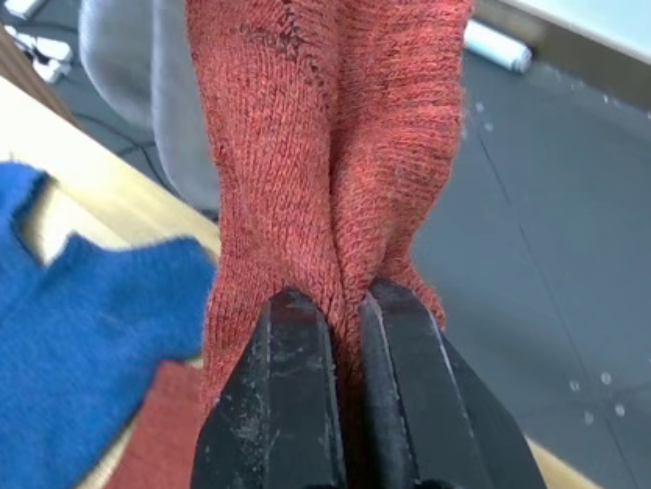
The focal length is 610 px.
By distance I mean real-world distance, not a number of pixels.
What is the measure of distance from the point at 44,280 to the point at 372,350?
248 millimetres

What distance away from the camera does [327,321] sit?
9.0cm

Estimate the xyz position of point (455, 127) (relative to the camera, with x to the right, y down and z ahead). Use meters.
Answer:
(0.024, -0.021, 0.113)

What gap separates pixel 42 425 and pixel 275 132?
0.218m

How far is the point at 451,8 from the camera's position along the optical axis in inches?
4.59

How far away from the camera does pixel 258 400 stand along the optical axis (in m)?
0.069

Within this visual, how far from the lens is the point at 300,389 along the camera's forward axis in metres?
0.069

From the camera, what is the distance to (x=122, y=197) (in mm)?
311

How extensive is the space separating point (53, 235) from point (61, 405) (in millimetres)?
88

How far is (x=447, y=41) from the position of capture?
0.115m

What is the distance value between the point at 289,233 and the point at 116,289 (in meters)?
0.207

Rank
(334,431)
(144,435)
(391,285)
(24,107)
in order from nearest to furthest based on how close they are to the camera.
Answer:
(334,431), (391,285), (144,435), (24,107)

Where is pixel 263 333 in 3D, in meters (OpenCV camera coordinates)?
(-0.008, 0.012, 0.080)

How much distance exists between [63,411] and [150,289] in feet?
0.213

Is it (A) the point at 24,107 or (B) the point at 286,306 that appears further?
(A) the point at 24,107

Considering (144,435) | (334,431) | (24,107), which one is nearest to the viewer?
(334,431)

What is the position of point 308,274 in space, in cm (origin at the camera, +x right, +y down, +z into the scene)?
(-0.3, 0.5, 9.5)

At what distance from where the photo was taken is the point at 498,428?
6.8 centimetres

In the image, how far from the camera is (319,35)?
0.352ft

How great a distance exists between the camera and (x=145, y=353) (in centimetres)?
26.4

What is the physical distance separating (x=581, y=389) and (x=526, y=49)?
0.620 metres

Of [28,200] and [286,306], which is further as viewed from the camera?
[28,200]

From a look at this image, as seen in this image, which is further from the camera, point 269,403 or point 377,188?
point 377,188
